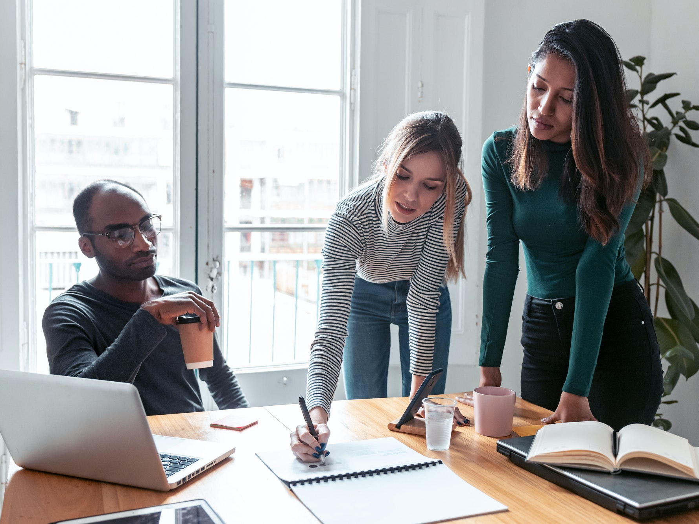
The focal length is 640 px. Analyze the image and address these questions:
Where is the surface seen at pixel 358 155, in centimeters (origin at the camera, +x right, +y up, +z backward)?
(4, 43, -261)

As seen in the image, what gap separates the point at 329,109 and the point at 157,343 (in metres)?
1.43

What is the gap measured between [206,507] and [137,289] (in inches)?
37.7

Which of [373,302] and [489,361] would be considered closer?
[489,361]

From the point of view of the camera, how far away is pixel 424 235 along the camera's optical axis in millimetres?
1662

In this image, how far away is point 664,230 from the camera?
2.89 m

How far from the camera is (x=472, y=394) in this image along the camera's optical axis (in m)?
1.54

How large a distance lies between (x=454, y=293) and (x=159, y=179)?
51.0 inches

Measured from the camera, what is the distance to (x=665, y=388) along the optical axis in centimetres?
249

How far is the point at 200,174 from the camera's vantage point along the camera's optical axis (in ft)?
7.98

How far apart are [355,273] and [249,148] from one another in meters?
1.10

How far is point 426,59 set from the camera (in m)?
2.64

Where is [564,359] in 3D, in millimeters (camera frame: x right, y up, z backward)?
(521, -236, -1541)

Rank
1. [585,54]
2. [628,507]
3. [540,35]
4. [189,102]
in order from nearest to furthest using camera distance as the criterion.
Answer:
1. [628,507]
2. [585,54]
3. [189,102]
4. [540,35]

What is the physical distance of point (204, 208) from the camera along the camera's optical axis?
2440mm

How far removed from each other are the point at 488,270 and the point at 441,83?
1358mm

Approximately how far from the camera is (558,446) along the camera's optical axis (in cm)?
104

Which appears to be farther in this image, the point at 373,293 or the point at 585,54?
the point at 373,293

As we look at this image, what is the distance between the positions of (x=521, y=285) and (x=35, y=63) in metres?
2.19

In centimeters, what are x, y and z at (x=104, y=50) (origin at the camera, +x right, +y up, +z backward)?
(-88, 76, -231)

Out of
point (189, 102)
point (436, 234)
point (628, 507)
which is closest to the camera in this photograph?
point (628, 507)

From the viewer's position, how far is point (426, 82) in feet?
8.69
